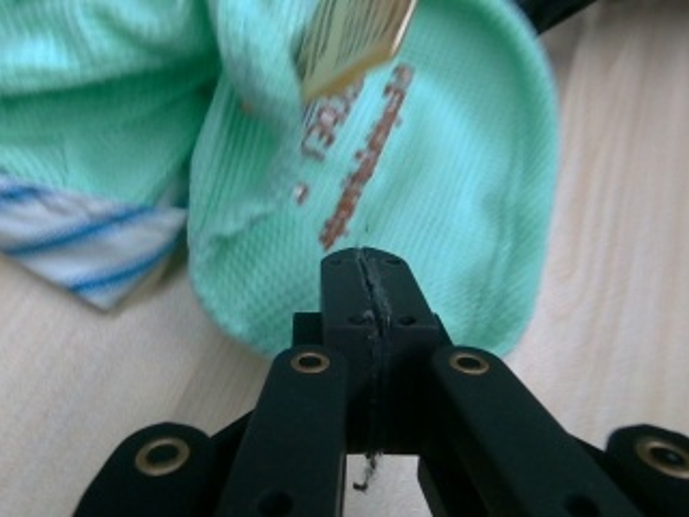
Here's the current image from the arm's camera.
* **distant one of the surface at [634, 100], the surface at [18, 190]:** surface at [634, 100]
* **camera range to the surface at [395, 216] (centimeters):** 15
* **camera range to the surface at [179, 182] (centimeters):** 13
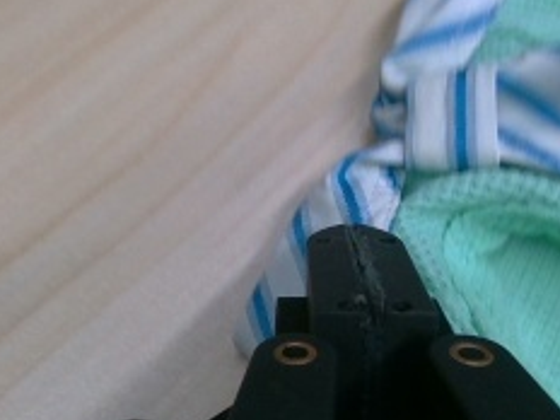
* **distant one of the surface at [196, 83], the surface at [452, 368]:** surface at [196, 83]
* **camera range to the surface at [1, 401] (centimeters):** 11
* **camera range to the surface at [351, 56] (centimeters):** 16
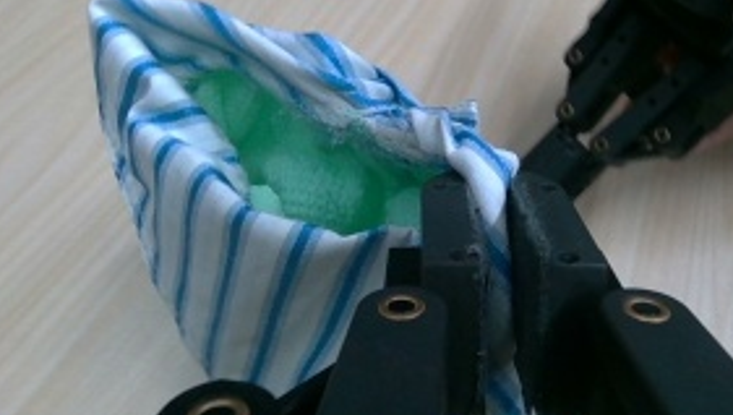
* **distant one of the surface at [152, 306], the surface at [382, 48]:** surface at [382, 48]
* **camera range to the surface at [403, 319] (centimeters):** 7
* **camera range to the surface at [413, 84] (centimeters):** 29
